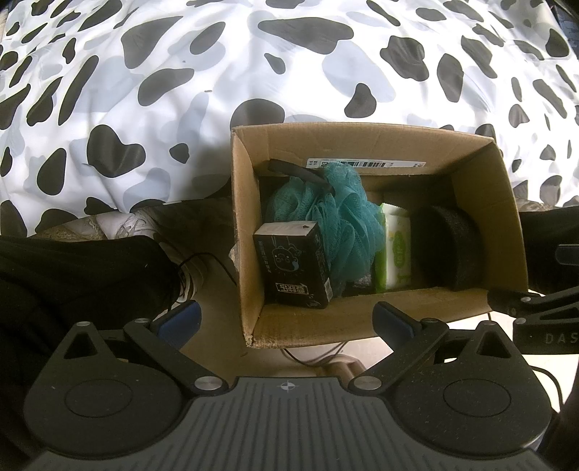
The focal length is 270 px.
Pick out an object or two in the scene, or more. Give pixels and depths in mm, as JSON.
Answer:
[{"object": "white barcode label", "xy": [366, 164], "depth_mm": 249}, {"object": "cow-print duvet", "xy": [181, 73], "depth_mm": 208}, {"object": "white shoe", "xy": [127, 228], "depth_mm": 428}, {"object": "black carton", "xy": [293, 265], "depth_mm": 205}, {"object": "green-and-white wipes pack", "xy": [396, 250], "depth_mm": 291}, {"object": "black foam sponge", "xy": [445, 250], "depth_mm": 241}]

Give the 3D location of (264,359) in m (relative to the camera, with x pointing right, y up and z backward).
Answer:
(-0.049, -0.250, -0.532)

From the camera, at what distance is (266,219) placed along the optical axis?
24.5 cm

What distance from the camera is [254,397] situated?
5.5 centimetres

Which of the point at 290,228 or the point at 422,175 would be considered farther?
the point at 422,175

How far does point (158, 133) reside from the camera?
227 mm

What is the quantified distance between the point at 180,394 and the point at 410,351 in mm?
68

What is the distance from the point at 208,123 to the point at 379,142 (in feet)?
0.510

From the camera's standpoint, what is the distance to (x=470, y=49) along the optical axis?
0.242 m

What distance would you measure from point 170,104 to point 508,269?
0.365m

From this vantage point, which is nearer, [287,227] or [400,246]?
[287,227]

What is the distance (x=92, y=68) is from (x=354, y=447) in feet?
1.215

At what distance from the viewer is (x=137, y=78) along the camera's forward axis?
20.8cm

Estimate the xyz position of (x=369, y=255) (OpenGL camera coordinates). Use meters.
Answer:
(0.072, -0.012, -0.228)

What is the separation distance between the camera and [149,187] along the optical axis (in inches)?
10.52

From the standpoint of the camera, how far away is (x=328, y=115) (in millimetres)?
231

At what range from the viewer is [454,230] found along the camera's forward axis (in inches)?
9.04

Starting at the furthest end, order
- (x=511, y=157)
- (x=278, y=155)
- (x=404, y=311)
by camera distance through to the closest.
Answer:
(x=511, y=157), (x=278, y=155), (x=404, y=311)
